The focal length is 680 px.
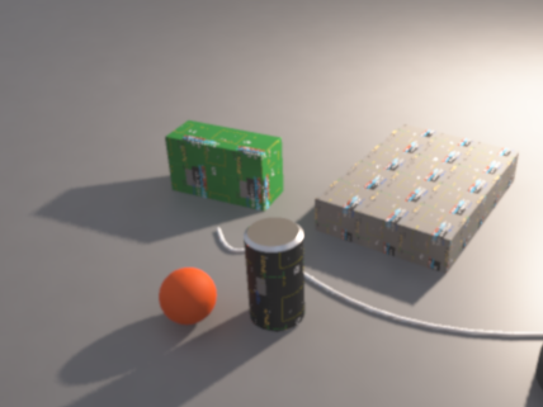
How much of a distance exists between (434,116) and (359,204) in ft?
1.464

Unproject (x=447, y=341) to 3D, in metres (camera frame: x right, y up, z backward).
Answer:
(0.201, -0.158, -0.758)

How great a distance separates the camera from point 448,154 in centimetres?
103.3

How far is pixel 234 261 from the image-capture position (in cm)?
91.0

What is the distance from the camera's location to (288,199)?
1.040 m

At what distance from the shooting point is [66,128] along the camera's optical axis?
129.0cm

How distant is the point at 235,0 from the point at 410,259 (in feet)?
4.411

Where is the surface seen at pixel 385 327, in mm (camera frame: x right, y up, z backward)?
(133, -146, -784)

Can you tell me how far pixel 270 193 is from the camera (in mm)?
1019

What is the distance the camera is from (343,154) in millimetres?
1162

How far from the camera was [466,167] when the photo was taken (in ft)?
3.258

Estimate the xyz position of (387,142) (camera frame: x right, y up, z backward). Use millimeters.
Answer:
(186, 98, -1074)

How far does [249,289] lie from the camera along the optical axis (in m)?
0.774

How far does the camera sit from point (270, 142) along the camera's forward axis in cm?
99.9

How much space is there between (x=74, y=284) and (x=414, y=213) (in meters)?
0.450

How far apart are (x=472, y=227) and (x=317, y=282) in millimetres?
235
